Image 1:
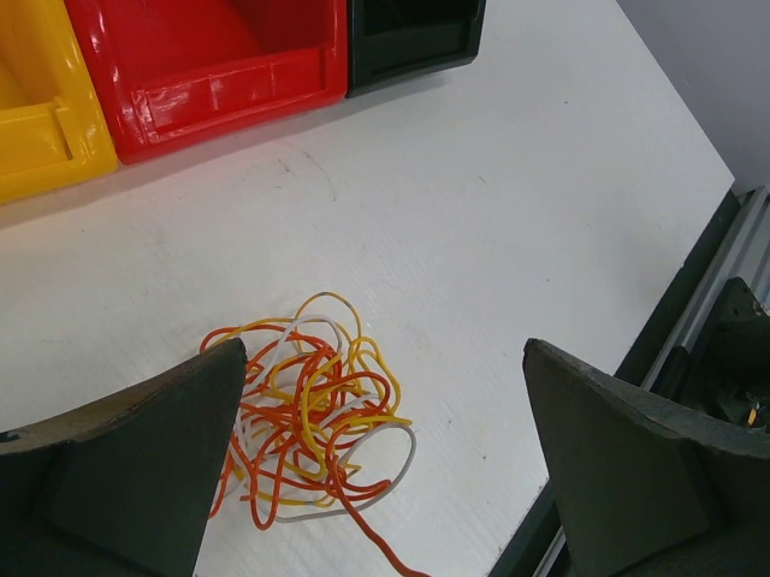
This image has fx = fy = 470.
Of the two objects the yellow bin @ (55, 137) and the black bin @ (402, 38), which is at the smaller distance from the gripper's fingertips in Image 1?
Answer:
The yellow bin.
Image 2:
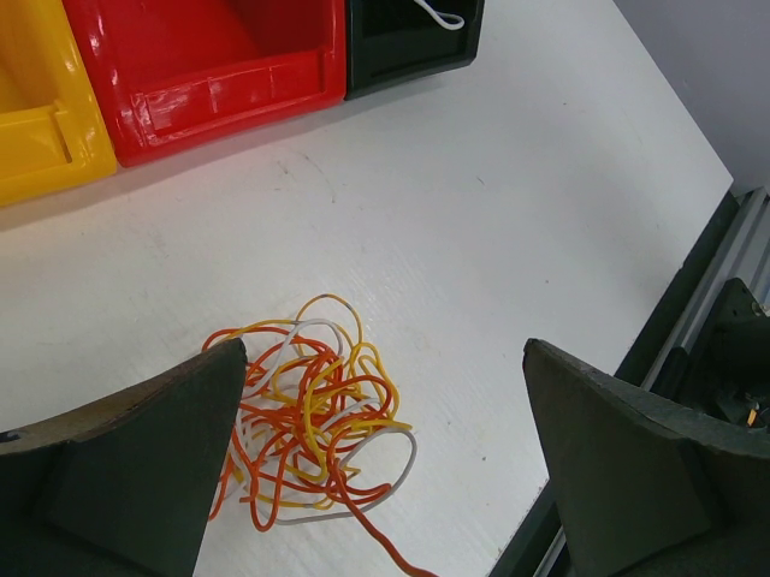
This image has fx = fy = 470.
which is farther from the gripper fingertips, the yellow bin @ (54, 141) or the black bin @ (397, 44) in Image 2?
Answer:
The black bin.
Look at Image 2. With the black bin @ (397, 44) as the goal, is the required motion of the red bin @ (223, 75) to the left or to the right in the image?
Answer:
Right.
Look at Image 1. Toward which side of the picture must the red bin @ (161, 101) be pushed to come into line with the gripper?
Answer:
Right.
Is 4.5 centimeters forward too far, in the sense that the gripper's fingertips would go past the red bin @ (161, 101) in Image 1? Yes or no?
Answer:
No.
